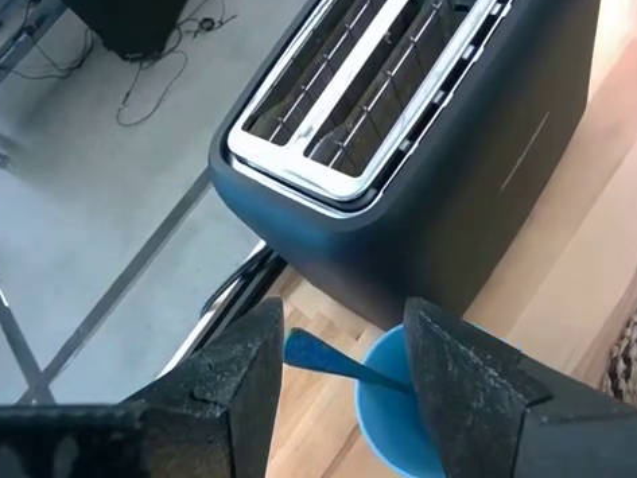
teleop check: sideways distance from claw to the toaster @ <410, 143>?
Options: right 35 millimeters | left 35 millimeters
right 35 millimeters

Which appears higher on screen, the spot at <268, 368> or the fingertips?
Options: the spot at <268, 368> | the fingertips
the fingertips

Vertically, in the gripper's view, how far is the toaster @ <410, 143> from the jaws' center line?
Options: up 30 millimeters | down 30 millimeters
up 30 millimeters

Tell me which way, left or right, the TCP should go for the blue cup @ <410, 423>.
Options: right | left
right

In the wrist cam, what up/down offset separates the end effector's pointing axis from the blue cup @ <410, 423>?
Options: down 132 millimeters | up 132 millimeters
down 132 millimeters

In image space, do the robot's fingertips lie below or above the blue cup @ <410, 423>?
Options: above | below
above

